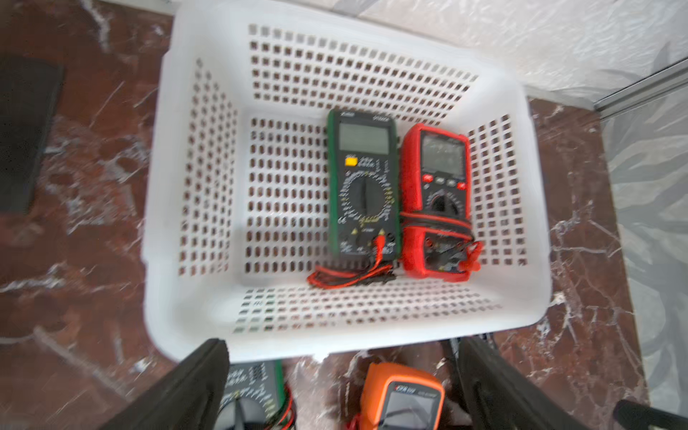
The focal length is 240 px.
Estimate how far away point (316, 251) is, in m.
0.288
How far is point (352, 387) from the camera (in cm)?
27.8
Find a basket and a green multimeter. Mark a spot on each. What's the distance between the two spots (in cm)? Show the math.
Basket: pixel (347, 334), depth ≈ 18.0 cm
Green multimeter: pixel (363, 186), depth ≈ 27.8 cm
Difference across the image ≈ 11.6 cm
Depth difference = 27.8 − 18.0 = 9.8 cm
Total distance = √(difference across the image² + depth difference²) = √(11.6² + 9.8²) = 15.2 cm
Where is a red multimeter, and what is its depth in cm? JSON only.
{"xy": [438, 201], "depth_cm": 27.5}
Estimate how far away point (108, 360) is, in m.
0.221
